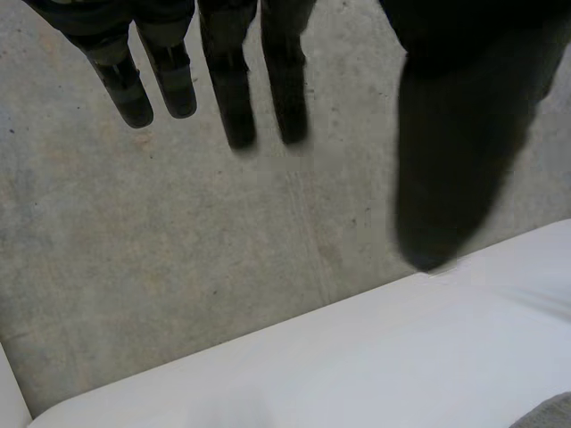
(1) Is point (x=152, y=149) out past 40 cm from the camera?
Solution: Yes.
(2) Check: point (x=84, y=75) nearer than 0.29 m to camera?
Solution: No.
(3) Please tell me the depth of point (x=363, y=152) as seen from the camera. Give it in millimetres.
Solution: Approx. 720 mm.
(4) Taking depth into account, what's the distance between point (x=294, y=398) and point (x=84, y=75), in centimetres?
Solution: Approx. 61.2 cm.
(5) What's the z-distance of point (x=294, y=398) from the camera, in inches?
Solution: Approx. 17.7 in.
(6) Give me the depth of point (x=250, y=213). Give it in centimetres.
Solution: Approx. 67.7 cm.
